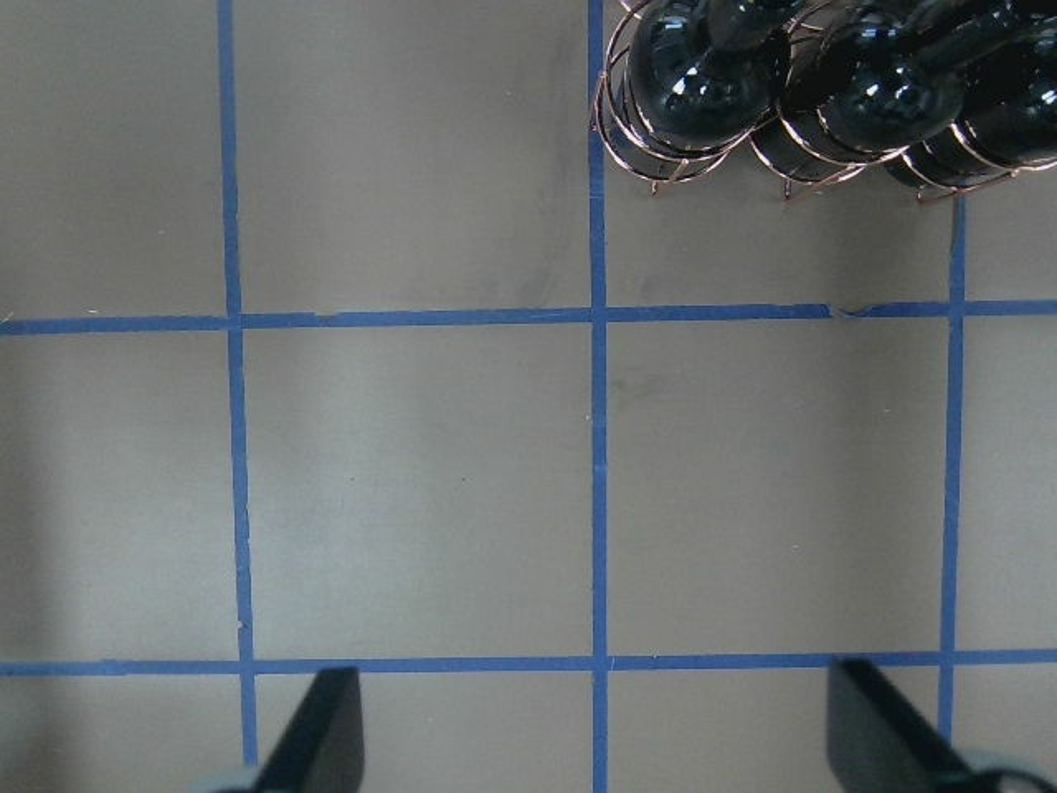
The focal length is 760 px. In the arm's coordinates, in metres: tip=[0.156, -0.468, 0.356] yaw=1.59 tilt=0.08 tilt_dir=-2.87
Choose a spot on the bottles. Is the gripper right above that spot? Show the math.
Bottles: pixel (704, 65)
Where the gripper would land: (563, 473)
Offset right in the image ≈ 0.059 m
Offset up in the image ≈ 0.194 m
Image right, in the arm's axes = (cos(yaw), sin(yaw)) = (cos(1.59), sin(1.59)) = (-0.019, 1.000)
Image up, in the arm's axes = (-sin(yaw), cos(yaw)) = (-1.000, -0.019)
Move = offset right × image right + offset up × image up = 0.059 × (-0.019, 1.000) + 0.194 × (-1.000, -0.019) = (-0.195, 0.055) m
Goal = tip + move = (0.156, -0.468) + (-0.195, 0.055) = (-0.039, -0.413) m
Length of the move = √((-0.195)² + 0.055²) = 0.203 m
Lined up (within 0.02 m)? 0.203 ≥ 0.02, so no
